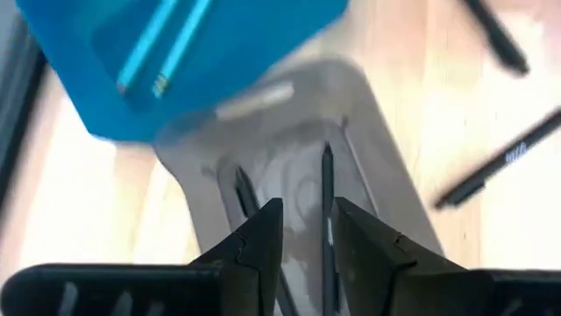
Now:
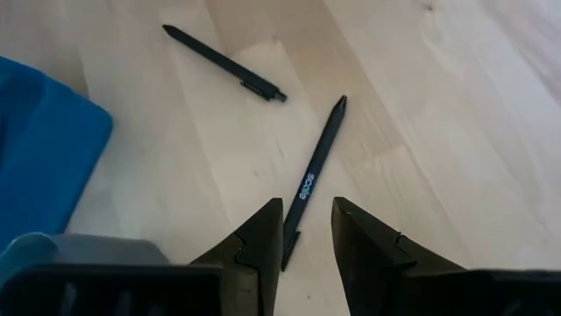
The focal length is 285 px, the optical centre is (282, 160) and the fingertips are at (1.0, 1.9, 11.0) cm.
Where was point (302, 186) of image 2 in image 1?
[510, 151]
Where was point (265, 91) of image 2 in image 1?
[509, 58]
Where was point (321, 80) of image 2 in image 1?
out of view
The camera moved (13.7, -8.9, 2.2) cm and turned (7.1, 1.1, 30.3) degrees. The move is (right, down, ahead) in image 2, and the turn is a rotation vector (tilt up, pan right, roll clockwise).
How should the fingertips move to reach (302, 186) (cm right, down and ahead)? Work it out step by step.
Same point in image 1: (510, 151)
Lens distortion: small
With the camera's turn undone = (510, 151) rotated by (-7.1, -1.1, -30.3) degrees = (471, 76)
Parallax in x = 471 - 302 = 169 px
Pixels from centre = 471 - 282 = 189 px
Depth = (focal length · move right - pixels from centre · move ahead) / parallax = (285 · 13.7 - 189 · 2.2) / 169 = (3904.5 - 415.8) / 169 = 3488.7 / 169 = 20.6 cm
Right of the camera = (x - centre x) · depth / focal length = (302 - 282) · 20.6 / 285 = 1.4 cm
Down from the camera = (y - centre y) · depth / focal length = (186 - 160) · 20.6 / 285 = 1.9 cm
Offset = (right, down, depth) - fingertips = (1.4, 1.9, 20.6) - (1.0, 1.9, 11.0) = (0.4, 0.0, 9.6) cm
Is that point where the fingertips would close? no
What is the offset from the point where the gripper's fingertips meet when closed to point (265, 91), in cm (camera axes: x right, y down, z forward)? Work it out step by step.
Same point in image 1: (509, 58)
Lens distortion: small
With the camera's turn undone = (509, 58) rotated by (-7.1, -1.1, -30.3) degrees = (420, 5)
Parallax in x = 420 - 265 = 155 px
Pixels from centre = 420 - 282 = 138 px
Depth = (focal length · move right - pixels from centre · move ahead) / parallax = (285 · 13.7 - 138 · 2.2) / 155 = (3904.5 - 303.6) / 155 = 3600.9 / 155 = 23.2 cm
Right of the camera = (x - centre x) · depth / focal length = (265 - 282) · 23.2 / 285 = -1.4 cm
Down from the camera = (y - centre y) · depth / focal length = (91 - 160) · 23.2 / 285 = -5.6 cm
Offset = (right, down, depth) - fingertips = (-1.4, -5.6, 23.2) - (1.0, 1.9, 11.0) = (-2.4, -7.5, 12.2) cm
Is that point where the fingertips would close? no
